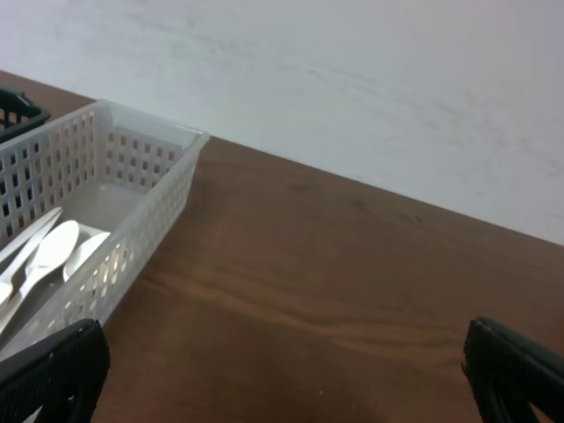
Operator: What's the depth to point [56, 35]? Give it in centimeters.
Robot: 56.9
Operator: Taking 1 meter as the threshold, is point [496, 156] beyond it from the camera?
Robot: No
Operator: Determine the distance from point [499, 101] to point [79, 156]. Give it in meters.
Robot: 0.555
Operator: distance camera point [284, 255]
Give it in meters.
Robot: 0.411
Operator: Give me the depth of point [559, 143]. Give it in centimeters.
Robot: 56.9
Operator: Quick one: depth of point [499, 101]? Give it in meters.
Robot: 0.549
